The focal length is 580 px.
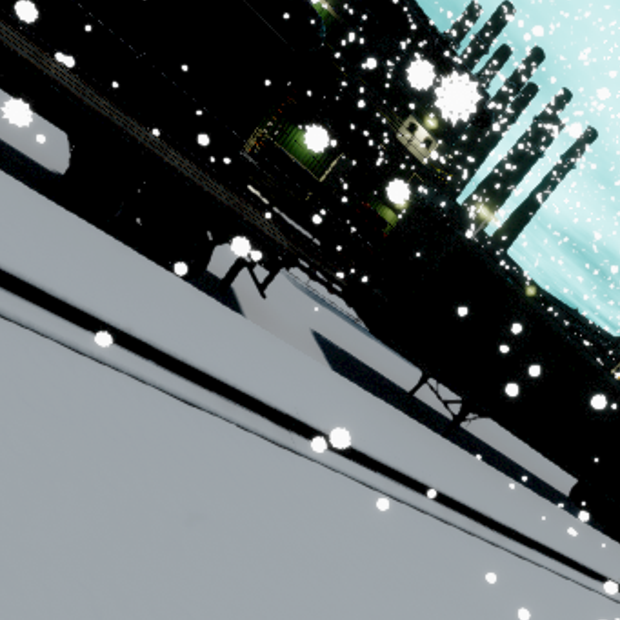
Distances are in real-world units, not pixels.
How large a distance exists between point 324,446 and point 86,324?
130 inches

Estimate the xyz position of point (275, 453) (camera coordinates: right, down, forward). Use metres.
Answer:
(-0.37, 1.69, 6.73)

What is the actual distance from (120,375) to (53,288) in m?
1.01

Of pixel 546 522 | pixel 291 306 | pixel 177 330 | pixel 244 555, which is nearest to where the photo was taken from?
pixel 244 555

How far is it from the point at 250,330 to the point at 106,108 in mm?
4229

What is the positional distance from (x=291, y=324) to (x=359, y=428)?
5465 mm

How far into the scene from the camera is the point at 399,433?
32.5 feet

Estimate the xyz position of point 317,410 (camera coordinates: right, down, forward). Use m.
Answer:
(0.13, 1.44, 8.18)

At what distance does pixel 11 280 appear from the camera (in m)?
6.04

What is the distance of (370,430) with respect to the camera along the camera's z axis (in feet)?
29.5

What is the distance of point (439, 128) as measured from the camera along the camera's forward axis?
43.7 m

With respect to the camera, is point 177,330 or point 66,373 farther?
point 177,330

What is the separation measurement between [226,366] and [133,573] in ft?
12.2

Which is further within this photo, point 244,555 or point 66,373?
point 66,373

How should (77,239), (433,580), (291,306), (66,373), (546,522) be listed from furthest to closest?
(291,306), (546,522), (77,239), (433,580), (66,373)

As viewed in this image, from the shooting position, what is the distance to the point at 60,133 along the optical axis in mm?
13771

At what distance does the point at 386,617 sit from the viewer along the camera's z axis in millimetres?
5088

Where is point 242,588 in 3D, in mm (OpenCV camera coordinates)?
(-503, 2123, 4316)

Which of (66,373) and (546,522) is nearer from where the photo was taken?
(66,373)

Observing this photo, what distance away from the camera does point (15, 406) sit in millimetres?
4699

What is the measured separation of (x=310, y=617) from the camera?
4.46 meters

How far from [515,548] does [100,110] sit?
963 cm

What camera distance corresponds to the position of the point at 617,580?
11.1 meters
